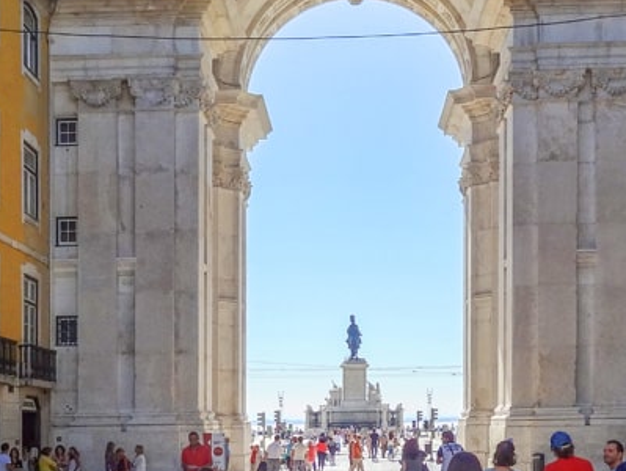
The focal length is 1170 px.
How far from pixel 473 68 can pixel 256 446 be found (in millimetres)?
13771

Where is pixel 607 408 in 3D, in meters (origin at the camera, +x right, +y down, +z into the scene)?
(6.91, 4.06, 27.27)

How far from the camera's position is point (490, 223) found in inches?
1455

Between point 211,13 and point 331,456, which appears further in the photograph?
point 331,456

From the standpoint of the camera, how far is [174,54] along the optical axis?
28980 millimetres

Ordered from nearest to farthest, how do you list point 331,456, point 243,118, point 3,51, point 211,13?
1. point 3,51
2. point 211,13
3. point 243,118
4. point 331,456

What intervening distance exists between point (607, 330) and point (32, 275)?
44.5ft

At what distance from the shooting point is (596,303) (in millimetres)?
27683

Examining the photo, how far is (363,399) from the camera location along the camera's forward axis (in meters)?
63.2

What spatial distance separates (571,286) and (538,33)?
6.20 m

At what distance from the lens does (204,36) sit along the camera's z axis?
29.9 metres

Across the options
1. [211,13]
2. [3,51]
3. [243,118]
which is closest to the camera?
[3,51]

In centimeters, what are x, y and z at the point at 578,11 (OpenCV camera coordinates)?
(641, -539, 2849)

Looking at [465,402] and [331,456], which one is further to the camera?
[331,456]

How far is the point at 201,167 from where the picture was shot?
97.3ft

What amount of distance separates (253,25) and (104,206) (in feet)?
43.2

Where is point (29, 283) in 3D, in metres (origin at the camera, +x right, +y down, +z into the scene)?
(-6.58, 1.11, 27.34)

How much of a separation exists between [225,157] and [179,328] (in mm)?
10653

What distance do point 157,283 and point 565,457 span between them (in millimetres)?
19288

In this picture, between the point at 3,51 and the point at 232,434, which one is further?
the point at 232,434

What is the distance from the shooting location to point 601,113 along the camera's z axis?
93.2ft

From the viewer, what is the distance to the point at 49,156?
95.5 ft

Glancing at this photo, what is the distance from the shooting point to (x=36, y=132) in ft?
92.4
